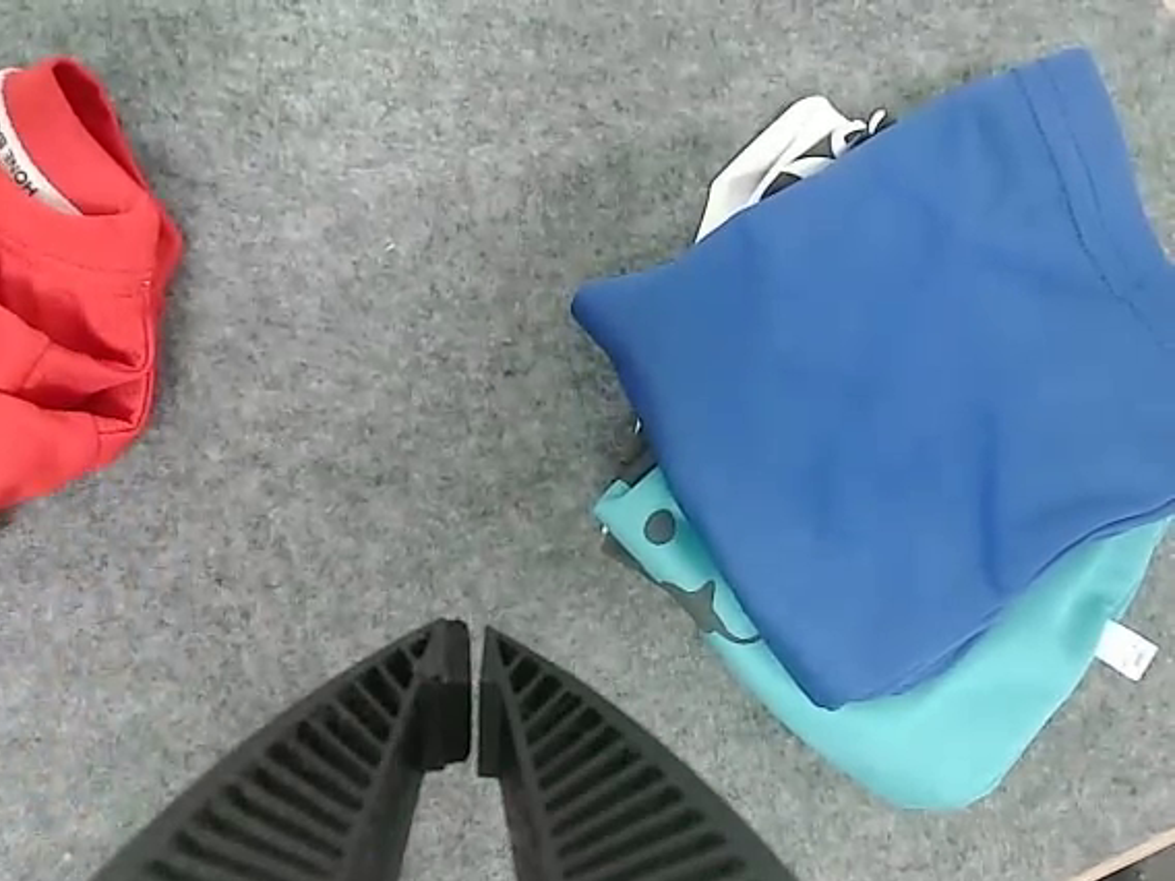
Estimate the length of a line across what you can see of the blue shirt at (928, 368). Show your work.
Actual size: about 12.8 cm
Endpoints: (825, 172), (1037, 573)
Size in pixels = sqrt((1037 - 825)^2 + (573 - 172)^2) = 454 px
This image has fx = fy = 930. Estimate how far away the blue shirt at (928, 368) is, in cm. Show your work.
Distance = focal length * actual size / size in pixels = 930 * 12.8 / 454 = 26.2 cm
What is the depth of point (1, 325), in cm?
24.9
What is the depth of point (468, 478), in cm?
29.6
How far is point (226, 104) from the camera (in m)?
0.288
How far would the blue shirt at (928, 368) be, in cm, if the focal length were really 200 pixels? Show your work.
Distance = focal length * actual size / size in pixels = 200 * 12.8 / 454 = 5.6 cm
